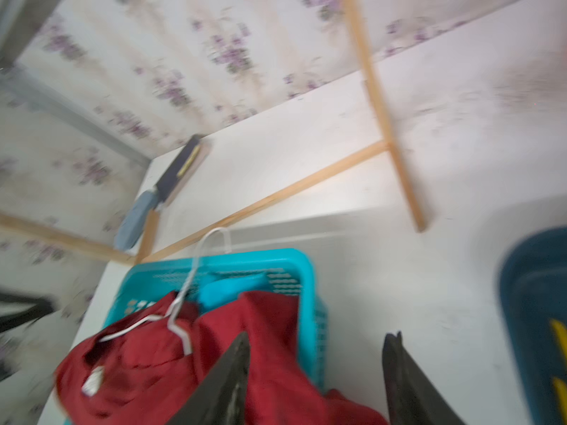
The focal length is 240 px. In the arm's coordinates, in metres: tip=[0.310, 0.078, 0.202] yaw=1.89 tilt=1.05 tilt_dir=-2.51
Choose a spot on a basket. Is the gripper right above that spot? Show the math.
Basket: at (151, 279)
Going straight down, the gripper lands at: (406, 350)
Offset right in the picture ~ -0.361 m
Offset up in the picture ~ 0.091 m
Picture right, in the arm's axes = (cos(yaw), sin(yaw)) = (cos(1.89), sin(1.89)) = (-0.314, 0.949)
Picture up, in the arm's axes = (-sin(yaw), cos(yaw)) = (-0.949, -0.314)
Move = offset right * picture right + offset up * picture up = -0.361 * (-0.314, 0.949) + 0.091 * (-0.949, -0.314) = (0.027, -0.371) m
New position = tip + move = (0.310, 0.078) + (0.027, -0.371) = (0.337, -0.293) m
Distance to move = sqrt(0.027**2 + (-0.371)**2) = 0.372 m
Lined up (within 0.02 m)? 0.372 >= 0.02, so no
